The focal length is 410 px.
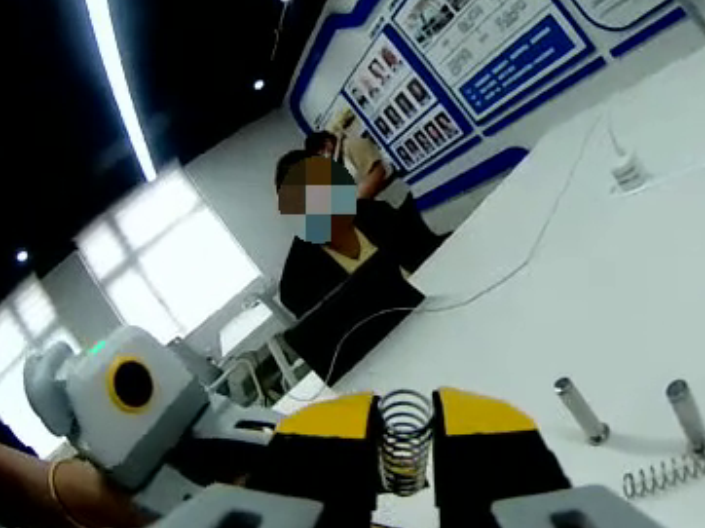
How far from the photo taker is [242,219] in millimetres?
4852

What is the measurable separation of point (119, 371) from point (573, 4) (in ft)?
7.974

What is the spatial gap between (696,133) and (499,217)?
435mm

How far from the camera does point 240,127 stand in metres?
4.933

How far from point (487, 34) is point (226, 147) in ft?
11.844

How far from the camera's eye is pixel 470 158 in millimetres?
3227

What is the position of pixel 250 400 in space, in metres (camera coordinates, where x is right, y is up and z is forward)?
(-0.599, -0.795, 2.237)

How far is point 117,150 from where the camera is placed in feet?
12.598

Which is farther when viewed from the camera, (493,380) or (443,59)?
(443,59)

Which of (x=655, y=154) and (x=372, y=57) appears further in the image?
(x=372, y=57)

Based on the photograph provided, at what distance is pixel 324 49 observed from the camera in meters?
3.578

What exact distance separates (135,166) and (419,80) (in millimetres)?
3501

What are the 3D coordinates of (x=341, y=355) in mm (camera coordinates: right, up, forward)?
(-20, -153, 674)

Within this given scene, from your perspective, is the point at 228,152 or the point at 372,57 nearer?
the point at 372,57

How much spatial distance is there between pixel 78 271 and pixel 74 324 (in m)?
0.616

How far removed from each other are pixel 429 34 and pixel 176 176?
3.460m

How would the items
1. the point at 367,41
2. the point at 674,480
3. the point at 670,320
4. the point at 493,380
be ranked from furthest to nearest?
1. the point at 367,41
2. the point at 493,380
3. the point at 670,320
4. the point at 674,480

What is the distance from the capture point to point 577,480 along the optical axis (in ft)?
0.660

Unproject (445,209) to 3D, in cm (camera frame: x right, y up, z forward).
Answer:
(92.5, 54.0, 401.1)

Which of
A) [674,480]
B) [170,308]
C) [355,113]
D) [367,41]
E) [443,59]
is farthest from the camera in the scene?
[170,308]

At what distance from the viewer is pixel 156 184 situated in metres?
4.535

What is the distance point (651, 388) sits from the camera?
0.209m

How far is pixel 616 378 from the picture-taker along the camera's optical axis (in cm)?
24.3
